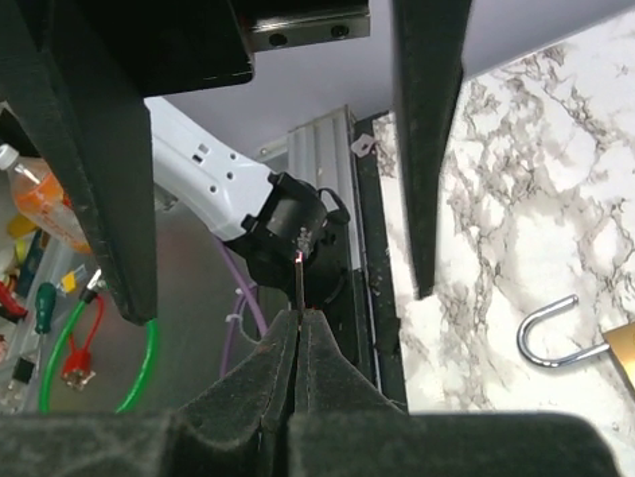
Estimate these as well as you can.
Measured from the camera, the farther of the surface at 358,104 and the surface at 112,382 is the surface at 358,104.
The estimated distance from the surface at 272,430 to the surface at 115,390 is 0.630 meters.
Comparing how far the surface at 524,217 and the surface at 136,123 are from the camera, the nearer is the surface at 136,123.
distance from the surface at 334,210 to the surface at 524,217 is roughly 0.204 meters
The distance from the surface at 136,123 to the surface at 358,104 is 0.607 meters.
